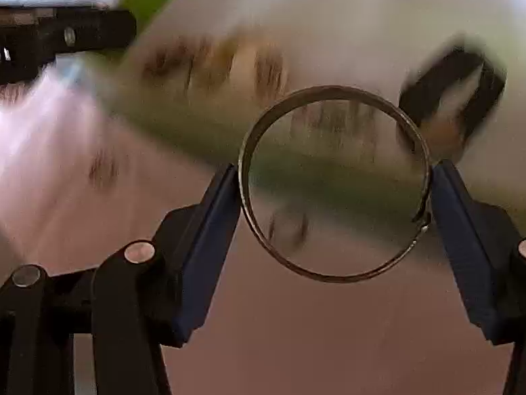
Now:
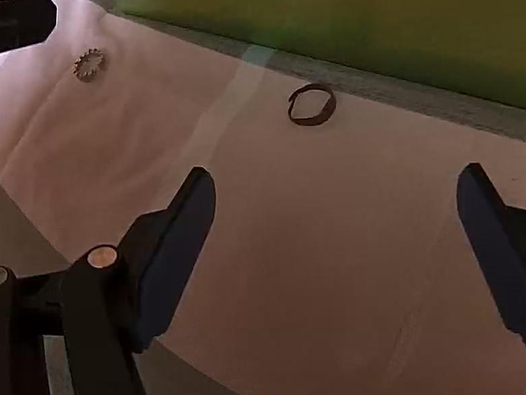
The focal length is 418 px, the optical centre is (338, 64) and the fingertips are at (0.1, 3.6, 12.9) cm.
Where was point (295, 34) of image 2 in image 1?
[272, 164]
